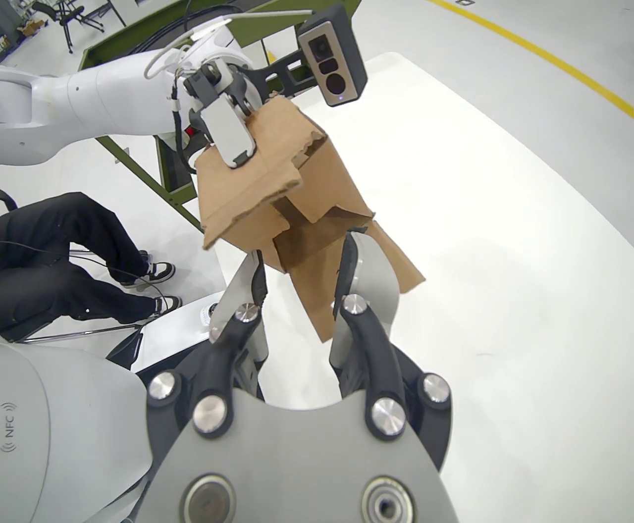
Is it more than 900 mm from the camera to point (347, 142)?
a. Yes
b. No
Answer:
b.
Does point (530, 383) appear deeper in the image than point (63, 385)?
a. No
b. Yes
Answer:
b.
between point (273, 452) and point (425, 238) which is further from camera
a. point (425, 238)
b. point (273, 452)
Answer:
a.
